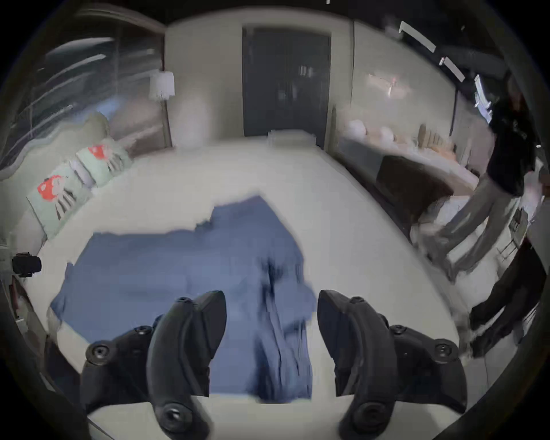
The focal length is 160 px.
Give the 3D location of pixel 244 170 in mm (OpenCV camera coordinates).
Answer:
(-139, -231, 716)

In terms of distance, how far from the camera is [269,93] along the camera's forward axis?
2.118m

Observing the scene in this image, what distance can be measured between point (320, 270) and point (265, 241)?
0.425 ft

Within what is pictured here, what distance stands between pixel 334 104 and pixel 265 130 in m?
1.327

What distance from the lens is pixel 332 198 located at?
525 millimetres

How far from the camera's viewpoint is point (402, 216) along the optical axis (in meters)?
1.119

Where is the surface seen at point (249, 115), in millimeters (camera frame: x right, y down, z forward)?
(-415, -1749, 2307)

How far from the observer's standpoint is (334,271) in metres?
0.297

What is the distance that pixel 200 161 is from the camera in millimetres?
876

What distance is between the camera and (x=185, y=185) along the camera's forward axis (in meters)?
0.600

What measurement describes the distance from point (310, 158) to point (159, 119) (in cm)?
266.8

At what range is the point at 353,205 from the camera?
495 millimetres

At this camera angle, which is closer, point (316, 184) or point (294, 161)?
point (316, 184)

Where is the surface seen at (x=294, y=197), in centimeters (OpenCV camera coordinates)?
(6.4, -7.6, 52.2)

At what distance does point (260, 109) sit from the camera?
7.475 ft

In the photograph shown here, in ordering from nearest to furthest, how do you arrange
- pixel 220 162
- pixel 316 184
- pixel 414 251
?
pixel 414 251
pixel 316 184
pixel 220 162

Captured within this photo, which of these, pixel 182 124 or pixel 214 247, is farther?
pixel 182 124

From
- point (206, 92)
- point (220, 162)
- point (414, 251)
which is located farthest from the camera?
point (206, 92)

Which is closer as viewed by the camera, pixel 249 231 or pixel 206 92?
pixel 249 231

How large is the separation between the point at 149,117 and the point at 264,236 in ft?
9.125

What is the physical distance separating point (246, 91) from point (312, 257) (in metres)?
2.817

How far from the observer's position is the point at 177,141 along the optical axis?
7.664ft

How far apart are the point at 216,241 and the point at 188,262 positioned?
0.075 m
